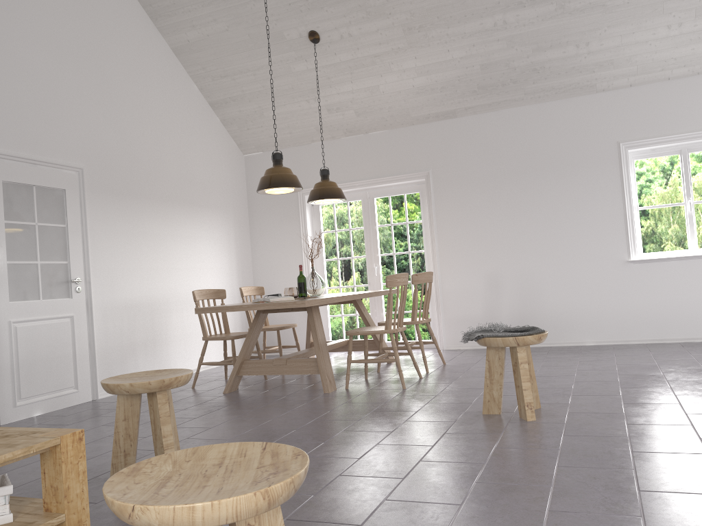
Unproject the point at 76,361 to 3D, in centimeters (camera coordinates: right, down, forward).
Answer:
(-235, 85, 520)

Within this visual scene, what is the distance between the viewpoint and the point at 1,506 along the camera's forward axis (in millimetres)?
1679

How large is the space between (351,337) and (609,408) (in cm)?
206

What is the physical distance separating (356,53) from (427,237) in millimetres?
2263

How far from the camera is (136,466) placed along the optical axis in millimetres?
1391

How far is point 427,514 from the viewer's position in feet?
7.19

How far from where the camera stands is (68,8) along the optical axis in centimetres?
545

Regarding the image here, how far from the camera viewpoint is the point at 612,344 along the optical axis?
6319mm

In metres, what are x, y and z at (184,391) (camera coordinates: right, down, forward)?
(-1.50, 1.15, 5.45)

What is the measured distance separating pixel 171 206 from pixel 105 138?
1.07 metres

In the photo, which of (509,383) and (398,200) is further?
(398,200)

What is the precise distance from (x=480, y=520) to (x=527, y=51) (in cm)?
518

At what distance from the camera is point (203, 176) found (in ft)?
23.4

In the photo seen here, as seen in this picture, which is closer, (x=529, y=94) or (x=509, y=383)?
(x=509, y=383)

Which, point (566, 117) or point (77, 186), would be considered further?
point (566, 117)

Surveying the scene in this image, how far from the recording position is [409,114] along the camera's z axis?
7009 mm

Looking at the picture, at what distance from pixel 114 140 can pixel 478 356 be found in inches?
165

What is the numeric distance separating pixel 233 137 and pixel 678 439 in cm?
626

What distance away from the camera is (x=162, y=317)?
6.26 metres

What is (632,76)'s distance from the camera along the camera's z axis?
615 centimetres

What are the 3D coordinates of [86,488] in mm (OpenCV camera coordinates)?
(-780, 667, 1795)

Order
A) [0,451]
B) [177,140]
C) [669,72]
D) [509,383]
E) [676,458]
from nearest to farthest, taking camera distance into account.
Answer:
1. [0,451]
2. [676,458]
3. [509,383]
4. [669,72]
5. [177,140]

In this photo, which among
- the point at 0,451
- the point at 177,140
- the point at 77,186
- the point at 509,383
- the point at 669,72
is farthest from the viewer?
the point at 177,140
